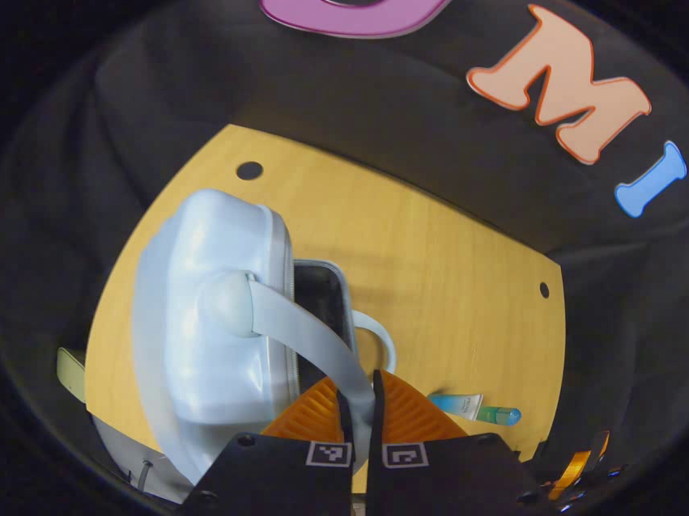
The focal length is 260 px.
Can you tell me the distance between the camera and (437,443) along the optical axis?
5.7 centimetres

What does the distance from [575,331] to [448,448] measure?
0.723m

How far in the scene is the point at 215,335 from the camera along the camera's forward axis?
0.094 meters

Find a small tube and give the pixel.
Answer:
(461, 403)

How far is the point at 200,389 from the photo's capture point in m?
0.086

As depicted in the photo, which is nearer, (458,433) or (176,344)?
(458,433)

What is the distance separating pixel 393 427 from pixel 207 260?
109 mm

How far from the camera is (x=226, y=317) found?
0.090m

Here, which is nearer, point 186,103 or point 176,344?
point 176,344

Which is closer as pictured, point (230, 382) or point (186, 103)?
point (230, 382)

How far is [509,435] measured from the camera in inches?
14.22

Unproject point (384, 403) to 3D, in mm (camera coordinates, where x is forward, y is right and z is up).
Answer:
(93, 16, -70)

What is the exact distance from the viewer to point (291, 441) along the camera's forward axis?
61 millimetres

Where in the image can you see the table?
(432,280)

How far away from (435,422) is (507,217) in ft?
1.765

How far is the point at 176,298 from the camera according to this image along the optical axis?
0.319ft

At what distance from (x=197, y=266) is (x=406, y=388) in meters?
0.114

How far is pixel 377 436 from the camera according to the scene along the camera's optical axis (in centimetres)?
6.9

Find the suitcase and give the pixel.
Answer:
[213,319]

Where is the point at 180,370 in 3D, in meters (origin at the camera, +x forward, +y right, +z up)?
(0.088, -0.074, -0.054)
